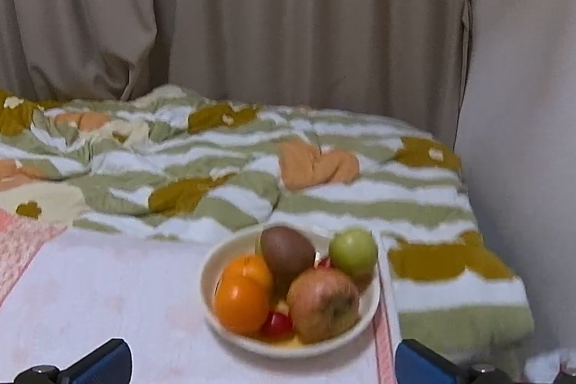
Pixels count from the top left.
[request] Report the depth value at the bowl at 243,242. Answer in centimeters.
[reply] 51.9 cm
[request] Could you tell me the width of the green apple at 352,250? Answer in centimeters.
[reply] 5.1 cm
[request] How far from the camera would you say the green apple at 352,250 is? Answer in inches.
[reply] 17.4 in
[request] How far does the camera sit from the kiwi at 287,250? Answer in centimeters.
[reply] 43.6 cm
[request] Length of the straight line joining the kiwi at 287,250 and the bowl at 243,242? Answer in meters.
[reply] 0.096 m
